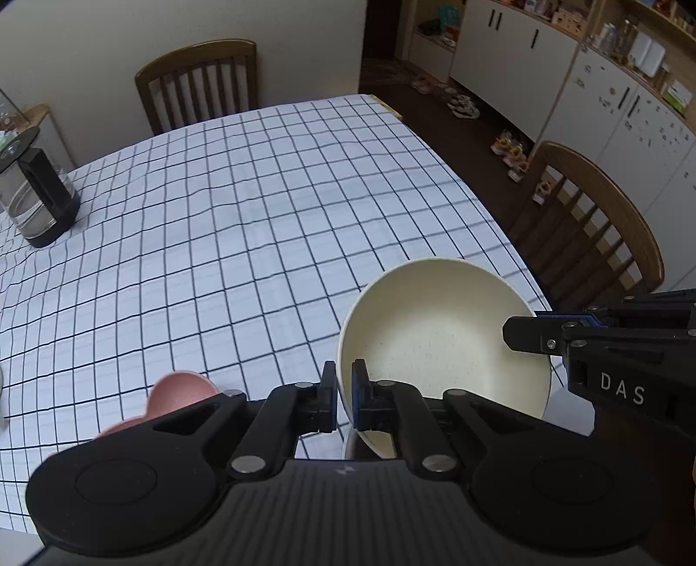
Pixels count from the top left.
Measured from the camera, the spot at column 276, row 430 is 7 centimeters away.
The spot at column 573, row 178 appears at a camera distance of 63 centimeters.
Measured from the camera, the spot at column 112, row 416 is 28 centimeters away.
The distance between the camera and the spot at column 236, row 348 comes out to 34 centimeters.
